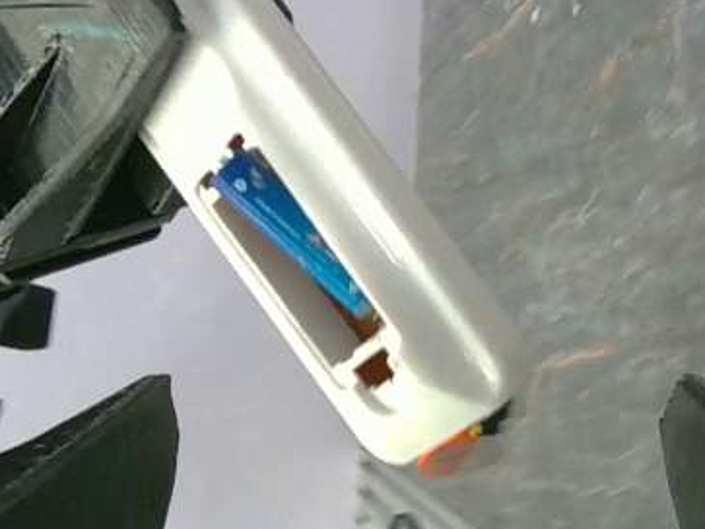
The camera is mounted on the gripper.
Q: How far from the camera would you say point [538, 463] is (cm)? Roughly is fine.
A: About 56 centimeters.
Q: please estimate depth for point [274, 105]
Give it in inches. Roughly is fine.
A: About 7 inches.
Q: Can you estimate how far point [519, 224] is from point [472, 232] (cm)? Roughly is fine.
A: About 7 centimeters.
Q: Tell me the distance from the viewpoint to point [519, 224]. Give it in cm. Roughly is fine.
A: About 59 centimeters.
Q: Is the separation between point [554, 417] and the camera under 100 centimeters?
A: Yes.
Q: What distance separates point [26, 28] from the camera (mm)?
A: About 197 millimeters.
